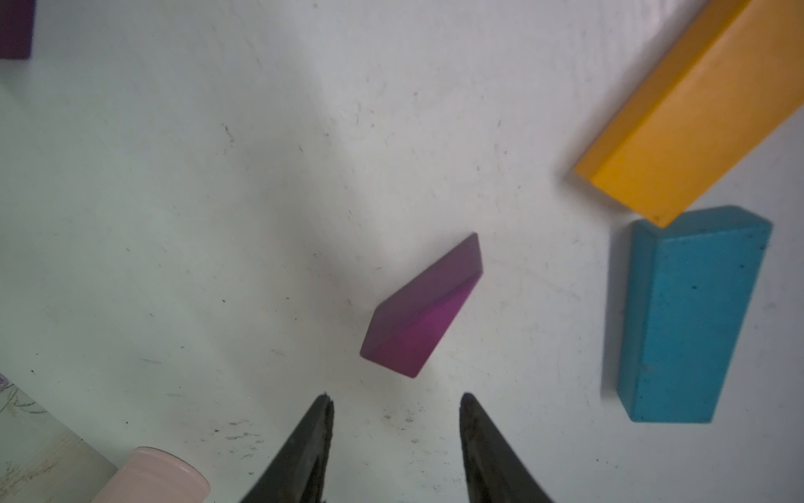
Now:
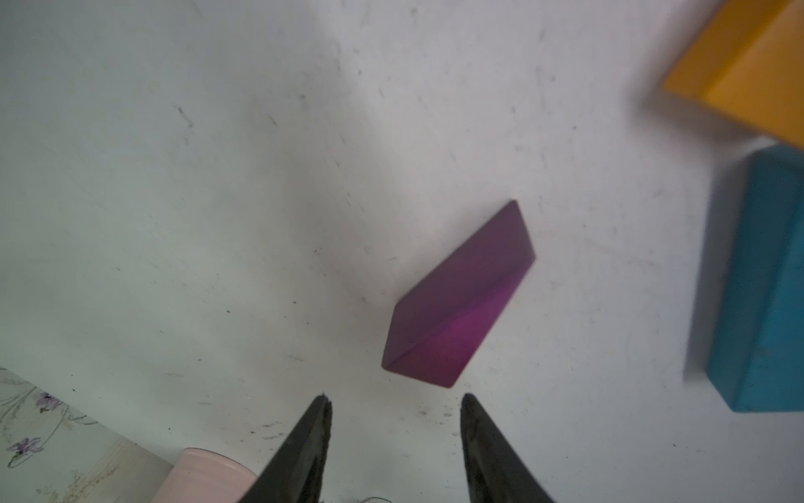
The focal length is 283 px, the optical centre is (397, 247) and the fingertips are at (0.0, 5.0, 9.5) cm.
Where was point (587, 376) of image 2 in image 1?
[528, 389]
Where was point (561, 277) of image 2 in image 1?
[508, 298]
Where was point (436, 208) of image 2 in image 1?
[417, 231]
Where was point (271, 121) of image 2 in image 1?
[297, 149]
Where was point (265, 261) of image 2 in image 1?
[268, 259]
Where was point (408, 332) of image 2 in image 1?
[385, 327]
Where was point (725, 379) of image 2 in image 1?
[627, 394]
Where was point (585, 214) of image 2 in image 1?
[526, 250]
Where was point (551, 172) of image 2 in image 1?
[502, 216]
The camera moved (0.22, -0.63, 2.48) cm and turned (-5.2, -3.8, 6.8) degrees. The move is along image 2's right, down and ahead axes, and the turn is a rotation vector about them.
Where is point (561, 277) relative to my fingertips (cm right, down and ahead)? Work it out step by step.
Match in image 1: (508, 298)
Lens distortion: small
Without the rotation = (508, 298) rotated by (5.2, 3.8, -6.8) degrees = (533, 258)
Shift in x = 533 - 561 = -28 px
Pixels from centre = 533 - 397 = 136 px
Depth = (focal length * move right - pixels from centre * move ahead) / shift = (283 * 0.22 - 136 * 2.48) / (-28) = (62.26 - 337.28) / (-28) = -275.02 / (-28) = 9.8 cm
Right of the camera = (x - centre x) * depth / focal length = (561 - 397) * 9.8 / 283 = 5.7 cm
Down from the camera = (y - centre y) * depth / focal length = (277 - 247) * 9.8 / 283 = 1.0 cm
Offset = (right, down, depth) - fingertips = (5.7, 1.0, 9.8) - (0.0, 5.0, 9.5) = (5.7, -4.0, 0.3) cm
If I closed now, would that point be between the fingertips? no
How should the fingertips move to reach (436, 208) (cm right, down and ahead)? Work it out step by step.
Match in image 1: (417, 231)
Lens distortion: small
Without the rotation = (417, 231) rotated by (5.2, 3.8, -6.8) degrees = (433, 201)
Shift in y = 201 - 208 = -7 px, too small to triangulate
Depth ~ 9.4 cm
Right of the camera = (x - centre x) * depth / focal length = (436 - 397) * 9.4 / 283 = 1.3 cm
Down from the camera = (y - centre y) * depth / focal length = (208 - 247) * 9.4 / 283 = -1.3 cm
Offset = (right, down, depth) - fingertips = (1.3, -1.3, 9.4) - (0.0, 5.0, 9.5) = (1.3, -6.3, -0.1) cm
If I closed now, would that point be between the fingertips? no
